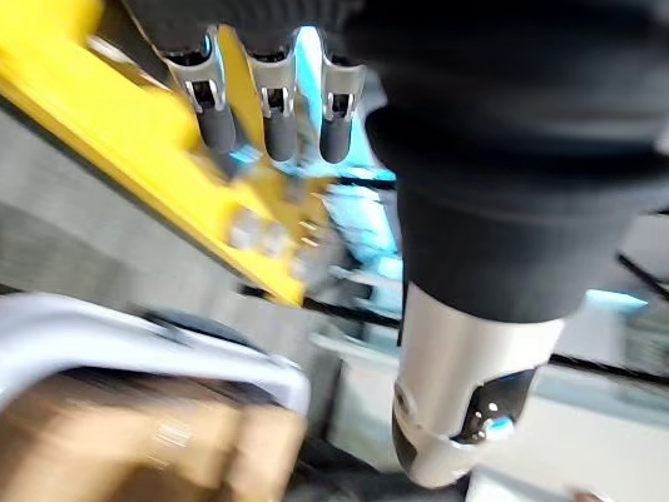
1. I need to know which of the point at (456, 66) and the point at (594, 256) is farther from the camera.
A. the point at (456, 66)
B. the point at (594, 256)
B
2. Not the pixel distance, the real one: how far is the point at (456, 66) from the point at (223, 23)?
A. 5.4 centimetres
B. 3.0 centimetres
A
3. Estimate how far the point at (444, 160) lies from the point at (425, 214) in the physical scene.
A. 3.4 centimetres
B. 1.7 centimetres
B
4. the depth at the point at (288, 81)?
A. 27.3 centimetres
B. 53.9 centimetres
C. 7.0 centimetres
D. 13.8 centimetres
D
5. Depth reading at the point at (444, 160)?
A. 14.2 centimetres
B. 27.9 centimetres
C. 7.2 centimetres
C
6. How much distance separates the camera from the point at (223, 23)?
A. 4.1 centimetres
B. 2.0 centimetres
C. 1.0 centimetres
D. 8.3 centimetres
D
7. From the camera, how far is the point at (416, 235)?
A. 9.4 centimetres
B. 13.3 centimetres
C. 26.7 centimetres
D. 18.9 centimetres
A
